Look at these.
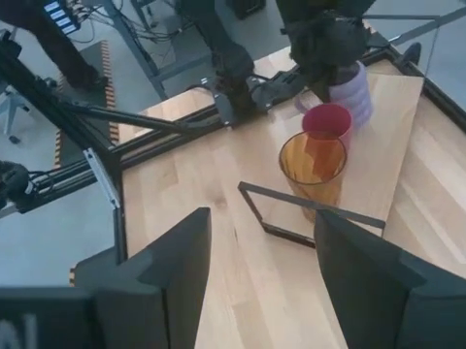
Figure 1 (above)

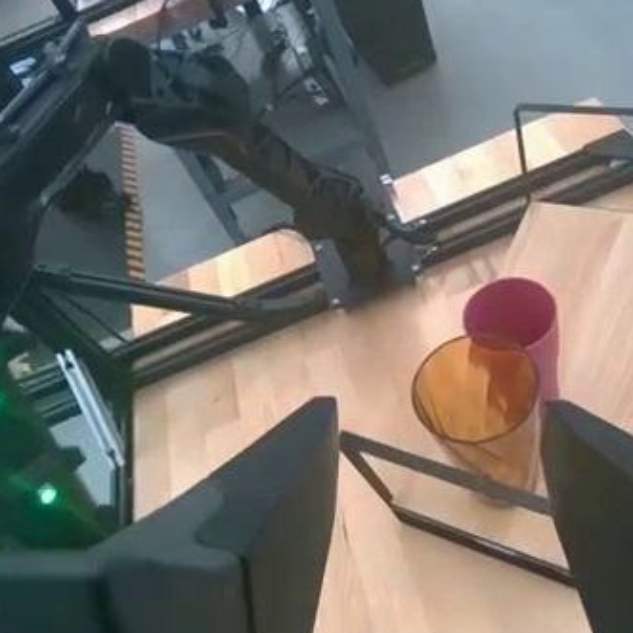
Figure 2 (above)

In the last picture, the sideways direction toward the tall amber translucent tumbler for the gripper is right.
